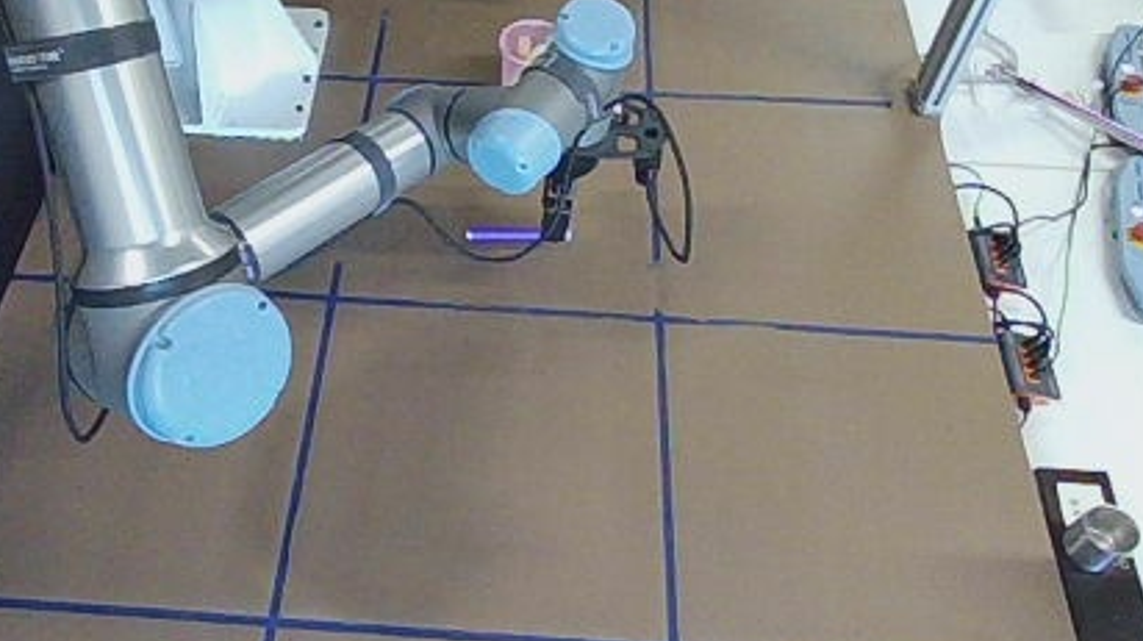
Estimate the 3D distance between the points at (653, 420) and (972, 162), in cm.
75.1
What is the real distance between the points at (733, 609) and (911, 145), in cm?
73.6
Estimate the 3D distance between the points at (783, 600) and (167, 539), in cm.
63.7
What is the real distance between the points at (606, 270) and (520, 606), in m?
0.450
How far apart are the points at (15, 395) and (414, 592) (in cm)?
51.8
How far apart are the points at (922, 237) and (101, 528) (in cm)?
105.0
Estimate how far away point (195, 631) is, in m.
1.019
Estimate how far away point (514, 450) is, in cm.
113.4
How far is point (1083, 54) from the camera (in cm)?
168.5
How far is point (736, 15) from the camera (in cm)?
156.8
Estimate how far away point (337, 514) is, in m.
1.090
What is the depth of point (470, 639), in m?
1.014
